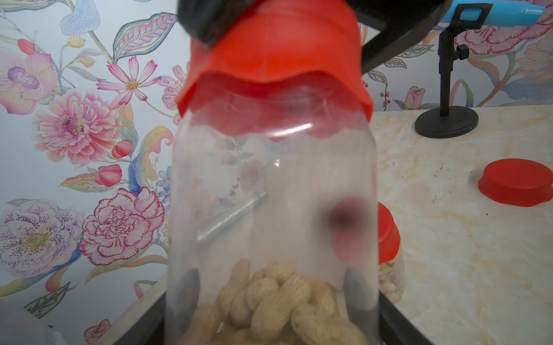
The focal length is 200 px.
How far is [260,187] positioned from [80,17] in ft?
1.58

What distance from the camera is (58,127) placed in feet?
1.07

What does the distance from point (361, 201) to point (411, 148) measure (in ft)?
1.61

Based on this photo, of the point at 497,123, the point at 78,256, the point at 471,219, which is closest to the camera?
the point at 471,219

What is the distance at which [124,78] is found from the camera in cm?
36.9

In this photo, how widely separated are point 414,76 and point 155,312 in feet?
2.46

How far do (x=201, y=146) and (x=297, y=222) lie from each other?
0.05 m

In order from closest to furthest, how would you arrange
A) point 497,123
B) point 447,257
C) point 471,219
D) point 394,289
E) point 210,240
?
point 210,240, point 394,289, point 447,257, point 471,219, point 497,123

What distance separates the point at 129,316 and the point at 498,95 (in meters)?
0.98

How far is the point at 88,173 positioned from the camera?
358 mm

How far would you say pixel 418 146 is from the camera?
0.45 meters

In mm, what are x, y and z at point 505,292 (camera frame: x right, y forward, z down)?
(260, 230, 128)

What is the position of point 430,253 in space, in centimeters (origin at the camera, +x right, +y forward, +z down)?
(22.0, 28.7, 10.9)

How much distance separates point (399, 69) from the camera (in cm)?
59.5

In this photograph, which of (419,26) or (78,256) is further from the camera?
(78,256)

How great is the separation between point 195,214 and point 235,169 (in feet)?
0.07

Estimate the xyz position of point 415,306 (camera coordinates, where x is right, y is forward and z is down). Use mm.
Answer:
(173, 251, 157)

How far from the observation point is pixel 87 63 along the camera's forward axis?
335mm

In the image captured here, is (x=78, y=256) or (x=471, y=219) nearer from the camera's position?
(x=471, y=219)

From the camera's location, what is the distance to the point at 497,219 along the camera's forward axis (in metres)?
0.29

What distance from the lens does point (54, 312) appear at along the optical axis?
0.36 meters

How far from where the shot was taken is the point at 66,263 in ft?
1.18

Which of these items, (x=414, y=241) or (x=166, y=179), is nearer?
(x=414, y=241)
